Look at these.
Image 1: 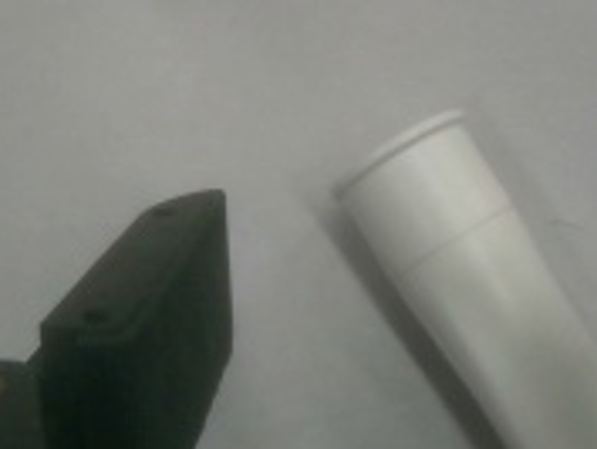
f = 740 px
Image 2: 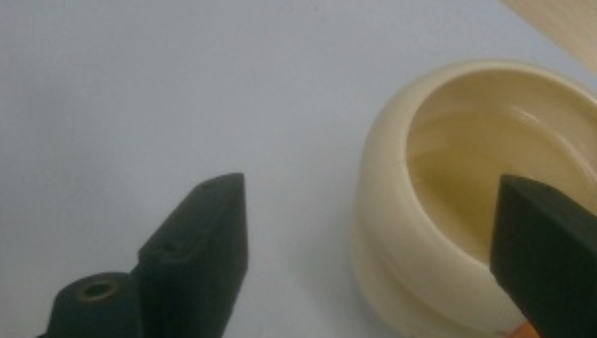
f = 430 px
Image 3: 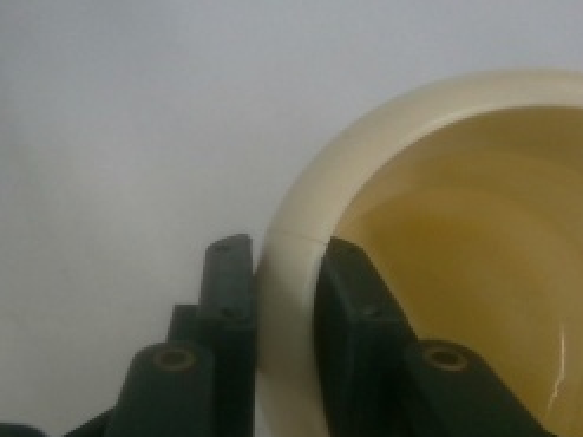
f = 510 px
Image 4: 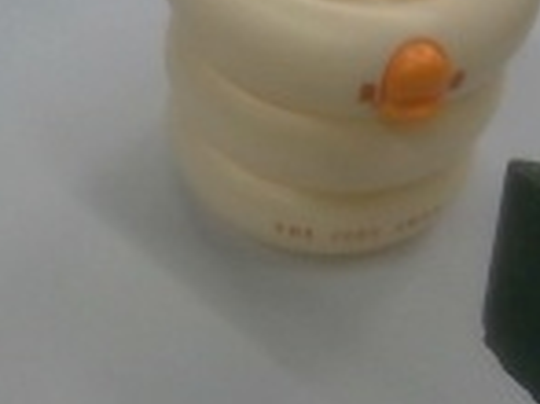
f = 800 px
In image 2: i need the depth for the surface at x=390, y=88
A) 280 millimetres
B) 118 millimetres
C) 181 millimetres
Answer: A) 280 millimetres
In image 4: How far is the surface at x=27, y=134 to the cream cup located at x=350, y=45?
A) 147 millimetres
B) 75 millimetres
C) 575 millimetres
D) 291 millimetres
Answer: A) 147 millimetres
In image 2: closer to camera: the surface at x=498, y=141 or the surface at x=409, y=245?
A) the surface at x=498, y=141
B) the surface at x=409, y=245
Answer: B) the surface at x=409, y=245
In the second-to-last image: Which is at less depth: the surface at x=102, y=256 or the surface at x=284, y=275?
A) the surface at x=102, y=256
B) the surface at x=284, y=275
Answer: B) the surface at x=284, y=275
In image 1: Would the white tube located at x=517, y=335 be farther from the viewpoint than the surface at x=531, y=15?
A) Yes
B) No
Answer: B) No
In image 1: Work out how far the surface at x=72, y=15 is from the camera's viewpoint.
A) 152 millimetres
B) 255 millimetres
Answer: A) 152 millimetres
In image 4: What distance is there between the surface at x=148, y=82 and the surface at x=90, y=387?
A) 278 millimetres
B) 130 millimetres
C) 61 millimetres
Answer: B) 130 millimetres
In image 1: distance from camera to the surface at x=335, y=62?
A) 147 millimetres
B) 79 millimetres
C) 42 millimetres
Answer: A) 147 millimetres
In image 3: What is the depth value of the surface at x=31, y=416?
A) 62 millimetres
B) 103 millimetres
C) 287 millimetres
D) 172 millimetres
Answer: D) 172 millimetres
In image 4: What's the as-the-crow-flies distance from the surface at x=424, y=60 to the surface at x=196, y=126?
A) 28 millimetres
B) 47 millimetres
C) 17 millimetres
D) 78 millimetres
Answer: D) 78 millimetres
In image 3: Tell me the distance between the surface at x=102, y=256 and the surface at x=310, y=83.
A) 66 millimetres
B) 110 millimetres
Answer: B) 110 millimetres
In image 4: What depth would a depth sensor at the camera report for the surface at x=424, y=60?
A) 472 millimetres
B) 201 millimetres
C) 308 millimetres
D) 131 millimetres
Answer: B) 201 millimetres
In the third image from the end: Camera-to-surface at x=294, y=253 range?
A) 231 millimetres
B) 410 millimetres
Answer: A) 231 millimetres
